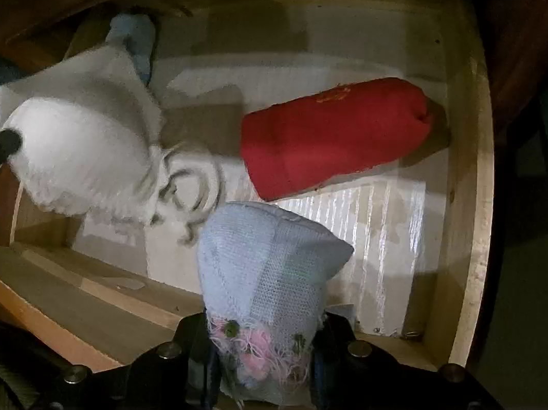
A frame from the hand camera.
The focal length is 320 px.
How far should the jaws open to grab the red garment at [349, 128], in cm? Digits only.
5.5
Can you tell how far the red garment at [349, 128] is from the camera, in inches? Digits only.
7.2
